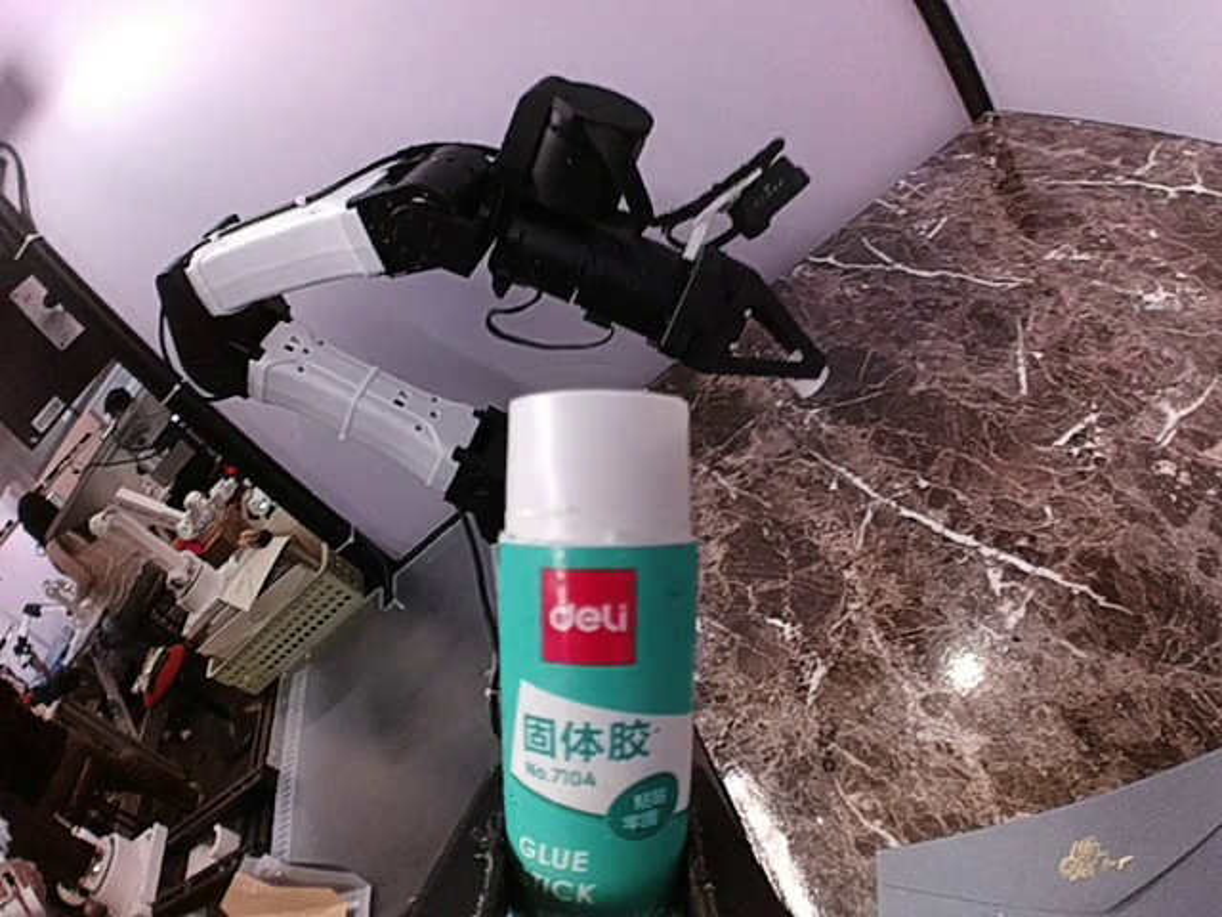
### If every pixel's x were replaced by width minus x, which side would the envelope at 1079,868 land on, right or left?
left

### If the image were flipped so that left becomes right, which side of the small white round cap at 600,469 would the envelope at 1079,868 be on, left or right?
left

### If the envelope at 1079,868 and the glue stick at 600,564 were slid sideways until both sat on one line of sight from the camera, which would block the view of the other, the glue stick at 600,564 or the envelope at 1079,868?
the glue stick

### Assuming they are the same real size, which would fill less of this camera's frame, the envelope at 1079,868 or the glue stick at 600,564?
the envelope

